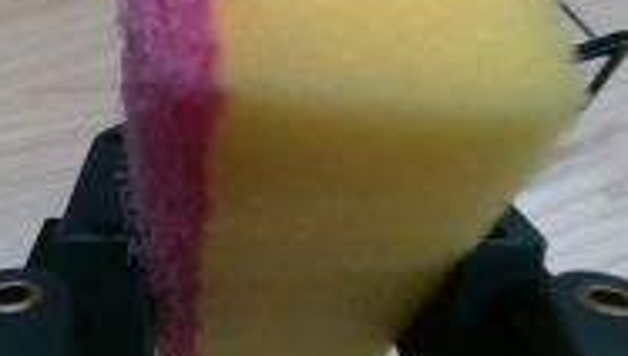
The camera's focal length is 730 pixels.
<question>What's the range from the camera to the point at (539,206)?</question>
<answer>26.5 cm</answer>
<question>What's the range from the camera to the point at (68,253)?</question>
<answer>7.3 cm</answer>
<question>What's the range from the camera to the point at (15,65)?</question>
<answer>26.0 cm</answer>
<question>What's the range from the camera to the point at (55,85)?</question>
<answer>25.8 cm</answer>
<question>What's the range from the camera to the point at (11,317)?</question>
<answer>6.5 cm</answer>
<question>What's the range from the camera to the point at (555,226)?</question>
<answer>26.1 cm</answer>
